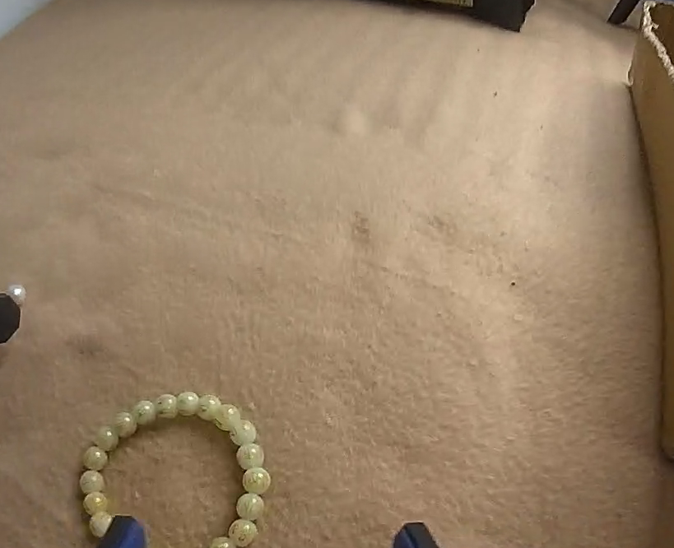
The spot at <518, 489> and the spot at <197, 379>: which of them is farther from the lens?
The spot at <197, 379>.

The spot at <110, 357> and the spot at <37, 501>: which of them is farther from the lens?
The spot at <110, 357>.

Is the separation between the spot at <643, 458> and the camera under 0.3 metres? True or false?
True.

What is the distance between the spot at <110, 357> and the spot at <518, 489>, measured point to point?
Roughly 0.141 metres.

